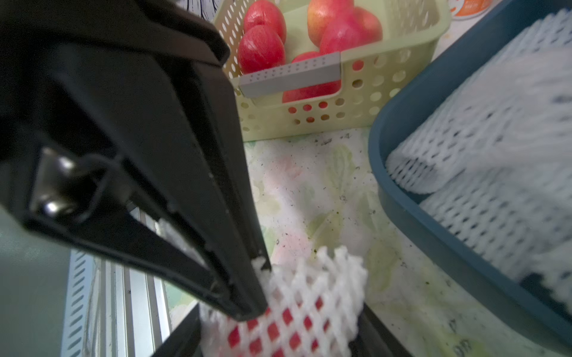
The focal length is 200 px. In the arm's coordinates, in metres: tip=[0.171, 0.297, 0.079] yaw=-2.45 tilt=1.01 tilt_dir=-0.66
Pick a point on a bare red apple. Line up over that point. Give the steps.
Bare red apple: at (318, 23)
Going straight down, the gripper lands at: (282, 300)
Gap right in the image ≈ 0.036 m
Gap up in the image ≈ 0.262 m
Image right, in the arm's axes = (cos(yaw), sin(yaw)) = (cos(-2.45), sin(-2.45)) = (-0.770, -0.638)
Image up, in the arm's axes = (-sin(yaw), cos(yaw)) = (0.638, -0.770)
Move = gap right * image right + gap up * image up = 0.036 * (-0.770, -0.638) + 0.262 * (0.638, -0.770) = (0.139, -0.225) m
New position = tip + move = (0.171, 0.297) + (0.139, -0.225) = (0.310, 0.072) m
Length of the move = sqrt(0.139^2 + (-0.225)^2) = 0.264 m
Lined up already (within 0.02 m)? 0.264 >= 0.02, so no
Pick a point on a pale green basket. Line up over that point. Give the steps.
Pale green basket: at (416, 21)
Going straight down, the gripper lands at: (282, 300)
Gap right in the image ≈ 0.109 m
Gap up in the image ≈ 0.182 m
Image right, in the arm's axes = (cos(yaw), sin(yaw)) = (cos(-2.45), sin(-2.45)) = (-0.770, -0.638)
Image up, in the arm's axes = (-sin(yaw), cos(yaw)) = (0.638, -0.770)
Move = gap right * image right + gap up * image up = 0.109 * (-0.770, -0.638) + 0.182 * (0.638, -0.770) = (0.032, -0.210) m
New position = tip + move = (0.171, 0.297) + (0.032, -0.210) = (0.203, 0.087) m
Length of the move = sqrt(0.032^2 + (-0.210)^2) = 0.212 m
Lined up already (within 0.02 m)? 0.212 >= 0.02, so no
